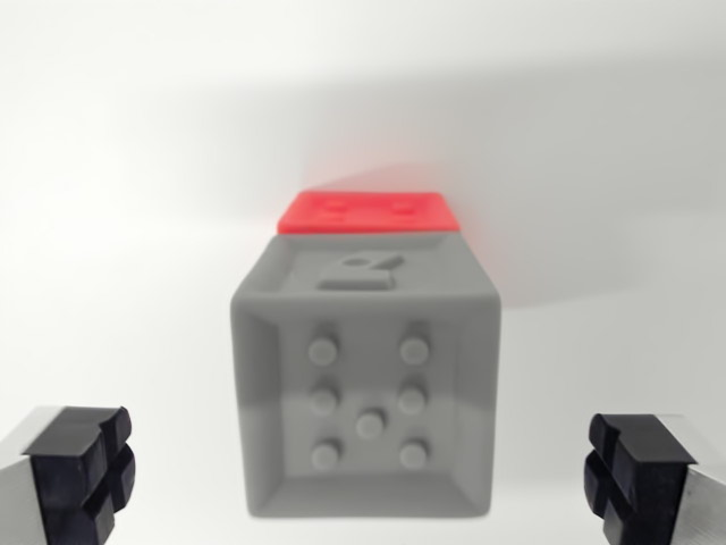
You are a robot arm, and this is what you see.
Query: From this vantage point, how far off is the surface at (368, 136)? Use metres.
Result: 0.211 m.
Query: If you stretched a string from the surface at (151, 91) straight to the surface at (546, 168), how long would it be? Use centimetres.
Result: 14.6 cm.
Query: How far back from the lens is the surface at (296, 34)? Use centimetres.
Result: 20.1 cm.
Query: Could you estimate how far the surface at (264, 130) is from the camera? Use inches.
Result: 8.3 in.
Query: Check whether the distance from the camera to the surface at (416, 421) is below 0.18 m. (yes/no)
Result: Yes.
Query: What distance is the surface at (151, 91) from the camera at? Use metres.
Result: 0.207 m.
